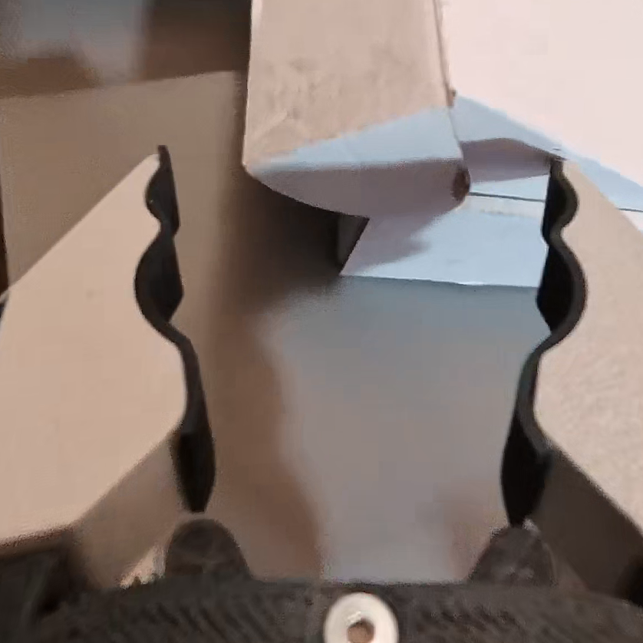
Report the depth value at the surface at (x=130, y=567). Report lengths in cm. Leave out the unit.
7.6
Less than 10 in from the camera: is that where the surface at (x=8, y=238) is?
yes
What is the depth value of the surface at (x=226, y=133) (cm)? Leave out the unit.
21.2
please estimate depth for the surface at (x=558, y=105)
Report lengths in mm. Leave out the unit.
138
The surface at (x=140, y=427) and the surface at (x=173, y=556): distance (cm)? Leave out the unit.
1.6
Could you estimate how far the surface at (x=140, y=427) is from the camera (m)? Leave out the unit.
0.076
